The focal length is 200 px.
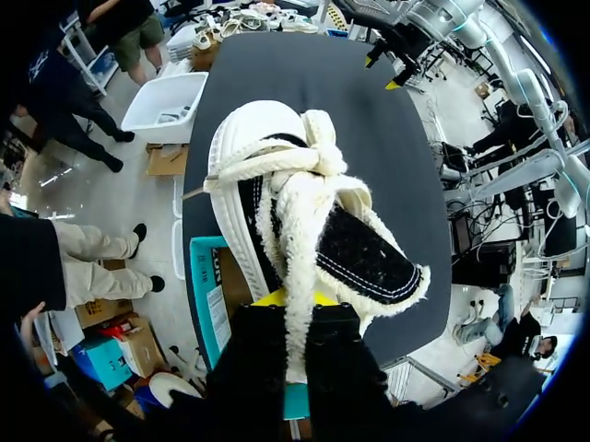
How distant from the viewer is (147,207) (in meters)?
1.050

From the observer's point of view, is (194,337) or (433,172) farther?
(194,337)

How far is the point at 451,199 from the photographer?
1.088 metres

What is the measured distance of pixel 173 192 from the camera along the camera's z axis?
107.5 centimetres

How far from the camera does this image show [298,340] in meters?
0.069

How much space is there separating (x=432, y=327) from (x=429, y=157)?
1.720 feet

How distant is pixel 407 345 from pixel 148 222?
149.7cm

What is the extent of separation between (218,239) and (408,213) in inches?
17.48

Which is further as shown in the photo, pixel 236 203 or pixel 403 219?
pixel 403 219

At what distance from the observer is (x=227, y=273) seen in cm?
37.2

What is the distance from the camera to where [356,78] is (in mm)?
502

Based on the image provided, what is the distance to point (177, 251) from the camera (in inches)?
40.56

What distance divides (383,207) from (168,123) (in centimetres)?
78.4

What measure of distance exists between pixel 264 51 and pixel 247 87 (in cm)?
21.6

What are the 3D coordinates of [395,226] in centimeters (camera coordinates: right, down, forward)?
(24.0, 2.3, 43.6)

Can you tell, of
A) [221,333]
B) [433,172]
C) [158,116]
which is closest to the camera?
[221,333]

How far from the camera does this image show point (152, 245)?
102.4 centimetres

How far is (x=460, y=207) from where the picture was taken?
3.414 ft

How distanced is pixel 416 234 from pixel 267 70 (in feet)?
2.100

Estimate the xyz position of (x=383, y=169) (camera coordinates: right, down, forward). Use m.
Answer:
(0.220, -0.122, 0.455)

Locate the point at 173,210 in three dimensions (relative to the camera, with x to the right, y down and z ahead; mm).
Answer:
(-778, -45, 1057)

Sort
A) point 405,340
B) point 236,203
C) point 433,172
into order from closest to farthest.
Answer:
point 236,203
point 405,340
point 433,172

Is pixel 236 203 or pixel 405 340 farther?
pixel 405 340
